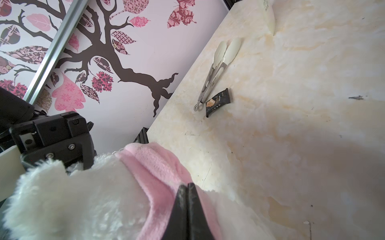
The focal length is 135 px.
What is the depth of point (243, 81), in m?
0.36
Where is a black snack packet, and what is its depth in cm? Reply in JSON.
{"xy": [217, 101], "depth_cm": 37.4}
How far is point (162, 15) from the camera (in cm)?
57.9
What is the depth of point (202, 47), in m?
0.69
